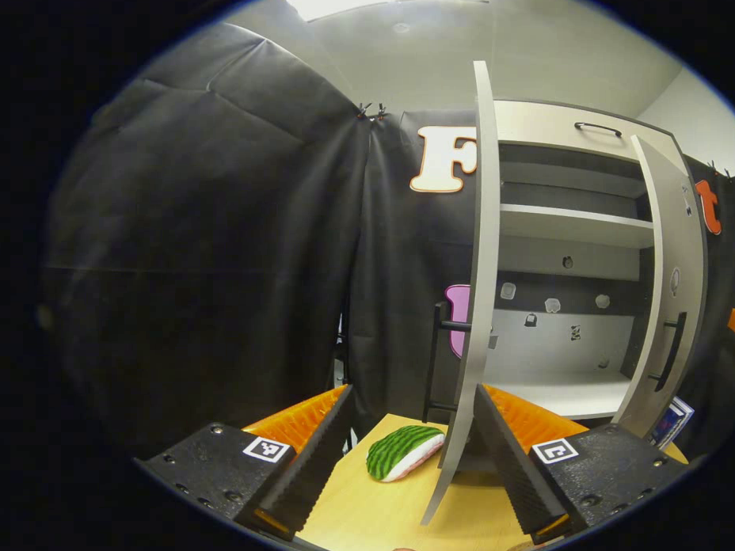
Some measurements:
Input: How far off is the green-striped watermelon coaster at (404,452) from whoever took this picture (inches)? Round it. Answer in JSON.
Output: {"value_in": 20}
Input: Which of these is closer to the viewer: point (405,196) or point (495,97)? Answer in JSON.
Output: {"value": "point (495,97)"}
Input: Depth to point (359,180), please. Answer in inches. Round it. Answer in JSON.
Output: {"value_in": 33}
Input: For point (539,157) and point (398,191), which is farther from the camera? Answer in JSON.
Output: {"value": "point (398,191)"}
Input: the depth at point (560,194) (inches)? Round it. Answer in JSON.
Output: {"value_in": 21}
